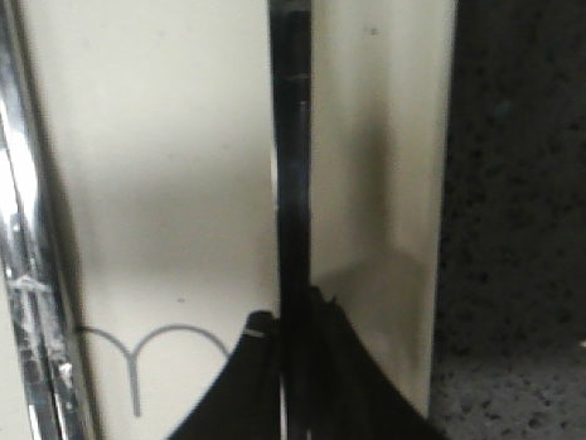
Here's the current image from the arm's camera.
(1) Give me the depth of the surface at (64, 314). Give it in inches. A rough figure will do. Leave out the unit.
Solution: 5
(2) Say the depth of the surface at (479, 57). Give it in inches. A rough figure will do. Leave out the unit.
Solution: 4
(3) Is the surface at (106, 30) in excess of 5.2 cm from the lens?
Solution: Yes
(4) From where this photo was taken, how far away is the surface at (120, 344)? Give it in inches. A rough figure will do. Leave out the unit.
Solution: 5
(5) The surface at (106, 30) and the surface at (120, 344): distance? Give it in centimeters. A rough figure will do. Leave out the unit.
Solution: 7
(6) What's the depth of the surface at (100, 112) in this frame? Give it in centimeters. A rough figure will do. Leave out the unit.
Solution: 12
